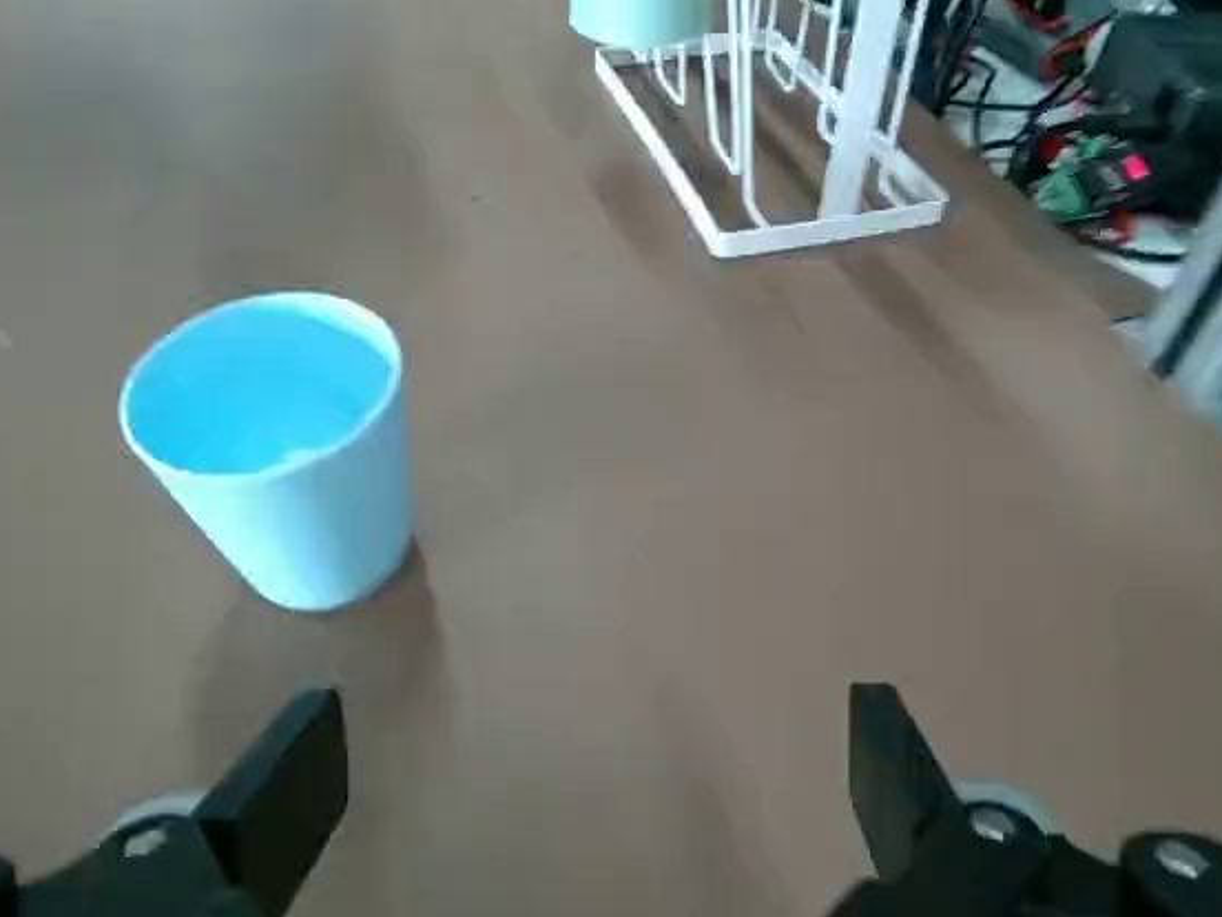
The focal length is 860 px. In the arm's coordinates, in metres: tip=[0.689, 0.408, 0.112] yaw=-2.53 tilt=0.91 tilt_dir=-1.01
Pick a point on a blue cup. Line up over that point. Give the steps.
Blue cup: pixel (295, 499)
Where the gripper would land: (600, 874)
Error right in the picture ~ -0.088 m
Error up in the picture ~ 0.078 m
Picture right, in the arm's axes = (cos(yaw), sin(yaw)) = (cos(-2.53), sin(-2.53)) = (-0.819, -0.574)
Picture up, in the arm's axes = (-sin(yaw), cos(yaw)) = (0.574, -0.819)
Move = error right * picture right + error up * picture up = -0.088 * (-0.819, -0.574) + 0.078 * (0.574, -0.819) = (0.117, -0.013) m
Target = tip + move = (0.689, 0.408) + (0.117, -0.013) = (0.806, 0.395) m
Distance to move = sqrt(0.117**2 + (-0.013)**2) = 0.118 m
Lined up before moving (within 0.02 m)? 0.118 >= 0.02, so no
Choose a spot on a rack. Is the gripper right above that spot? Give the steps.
Rack: pixel (826, 233)
Where the gripper would land: (600, 874)
Error right in the picture ~ 0.105 m
Error up in the picture ~ 0.295 m
Picture right, in the arm's axes = (cos(yaw), sin(yaw)) = (cos(-2.53), sin(-2.53)) = (-0.819, -0.574)
Picture up, in the arm's axes = (-sin(yaw), cos(yaw)) = (0.574, -0.819)
Move = error right * picture right + error up * picture up = 0.105 * (-0.819, -0.574) + 0.295 * (0.574, -0.819) = (0.083, -0.302) m
Target = tip + move = (0.689, 0.408) + (0.083, -0.302) = (0.772, 0.106) m
Distance to move = sqrt(0.083**2 + (-0.302)**2) = 0.313 m
Lined up (within 0.02 m)? 0.313 >= 0.02, so no
